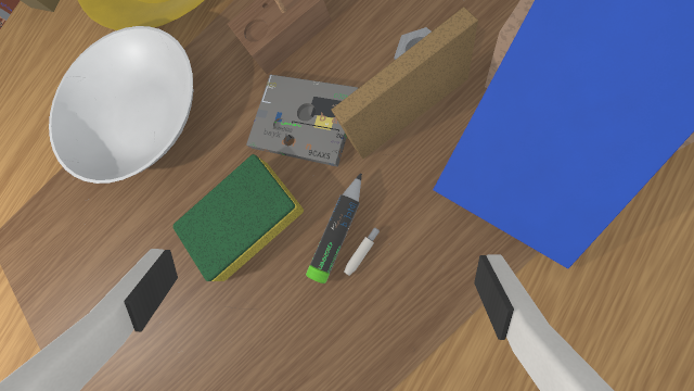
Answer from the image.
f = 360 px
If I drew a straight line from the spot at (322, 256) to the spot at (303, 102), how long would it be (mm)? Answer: 147 mm
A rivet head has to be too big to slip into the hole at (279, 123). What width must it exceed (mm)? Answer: 12 mm
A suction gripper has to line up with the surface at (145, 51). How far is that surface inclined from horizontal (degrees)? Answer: 42°
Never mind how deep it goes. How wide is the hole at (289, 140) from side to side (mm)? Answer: 11 mm
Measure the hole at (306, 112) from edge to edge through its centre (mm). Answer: 18 mm
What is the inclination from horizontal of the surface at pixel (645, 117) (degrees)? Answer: 37°
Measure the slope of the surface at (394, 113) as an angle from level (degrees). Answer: 90°
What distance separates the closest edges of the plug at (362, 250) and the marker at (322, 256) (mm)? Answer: 10 mm
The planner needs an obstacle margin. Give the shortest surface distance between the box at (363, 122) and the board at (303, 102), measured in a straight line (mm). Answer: 9 mm
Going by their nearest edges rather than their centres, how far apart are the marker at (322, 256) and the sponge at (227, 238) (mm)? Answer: 29 mm
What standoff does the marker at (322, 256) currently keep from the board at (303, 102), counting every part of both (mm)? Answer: 23 mm
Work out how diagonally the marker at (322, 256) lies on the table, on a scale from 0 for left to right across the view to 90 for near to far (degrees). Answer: 66°
